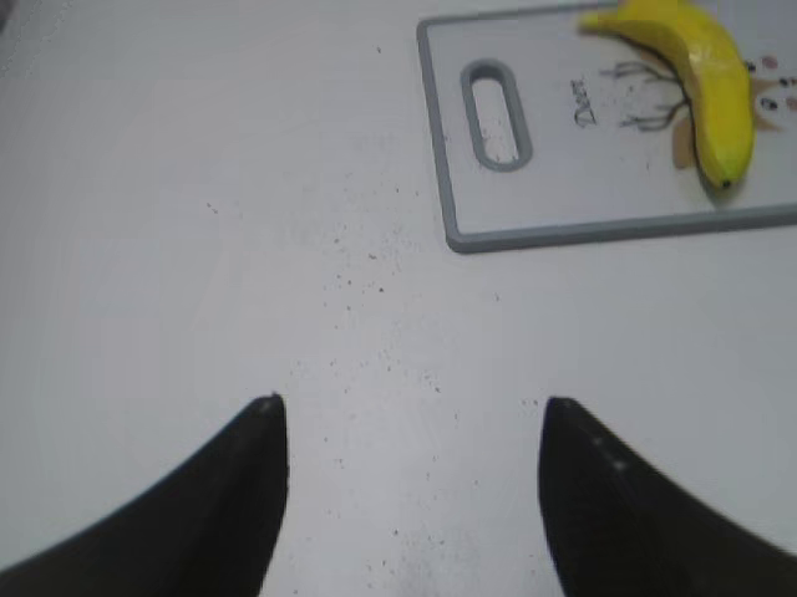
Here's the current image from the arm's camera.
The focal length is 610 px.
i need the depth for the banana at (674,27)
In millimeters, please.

Maybe 436 mm.

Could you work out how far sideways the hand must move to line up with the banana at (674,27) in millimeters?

Probably 188 mm right.

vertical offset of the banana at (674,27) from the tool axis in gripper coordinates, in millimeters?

You'd move 87 mm up.

